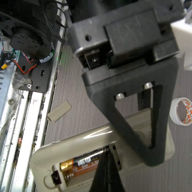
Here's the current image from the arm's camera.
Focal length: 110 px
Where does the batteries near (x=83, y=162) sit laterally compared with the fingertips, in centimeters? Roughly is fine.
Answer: 2 cm to the left
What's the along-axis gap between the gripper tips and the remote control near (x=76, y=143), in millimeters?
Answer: 7 mm
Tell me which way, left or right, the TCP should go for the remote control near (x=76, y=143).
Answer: left
